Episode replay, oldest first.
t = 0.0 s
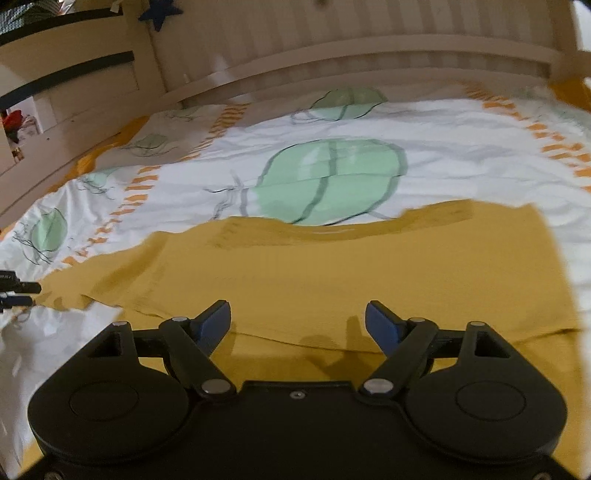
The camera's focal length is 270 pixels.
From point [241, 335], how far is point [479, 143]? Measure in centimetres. Measured in 3D, the distance from point [241, 335] to point [479, 143] is 42.1 centimetres.
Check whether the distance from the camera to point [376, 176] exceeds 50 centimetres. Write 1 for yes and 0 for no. 0
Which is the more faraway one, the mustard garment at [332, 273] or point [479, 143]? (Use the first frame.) Between the mustard garment at [332, 273] and point [479, 143], the object deeper in the scene is point [479, 143].
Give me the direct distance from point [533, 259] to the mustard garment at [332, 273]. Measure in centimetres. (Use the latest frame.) Between point [533, 259] and the mustard garment at [332, 273], the distance is 17.1 centimetres.
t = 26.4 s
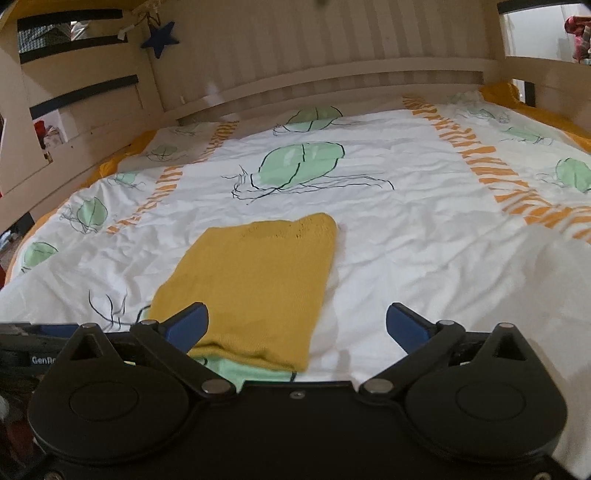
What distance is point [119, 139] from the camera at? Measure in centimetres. The distance between the camera and point [119, 139] comes out to 108.4 centimetres.
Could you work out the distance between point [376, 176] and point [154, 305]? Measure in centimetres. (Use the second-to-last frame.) In the real scene, point [376, 176] and point [154, 305] are separated by 29.3 centimetres, point to point.
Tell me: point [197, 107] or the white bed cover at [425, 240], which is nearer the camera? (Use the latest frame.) Out of point [197, 107] and the white bed cover at [425, 240], closest to the camera is the white bed cover at [425, 240].
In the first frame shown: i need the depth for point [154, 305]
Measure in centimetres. From the lens, point [154, 305] is about 24.4 centimetres away.
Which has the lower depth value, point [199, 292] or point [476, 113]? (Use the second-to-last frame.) Looking at point [199, 292] and point [476, 113], the camera sits closer to point [199, 292].
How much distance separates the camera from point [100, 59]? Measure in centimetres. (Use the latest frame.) The camera depth at point [100, 59] is 85.9 centimetres.
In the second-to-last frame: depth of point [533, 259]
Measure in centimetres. The depth of point [533, 259] is 16.1 centimetres.
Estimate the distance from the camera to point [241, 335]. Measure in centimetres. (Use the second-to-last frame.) The range from the camera to point [241, 335] is 19.5 centimetres.
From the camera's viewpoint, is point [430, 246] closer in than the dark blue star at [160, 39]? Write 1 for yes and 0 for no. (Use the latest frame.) 1
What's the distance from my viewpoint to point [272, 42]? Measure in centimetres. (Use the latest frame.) From the lens, point [272, 42] is about 109.7 centimetres away.
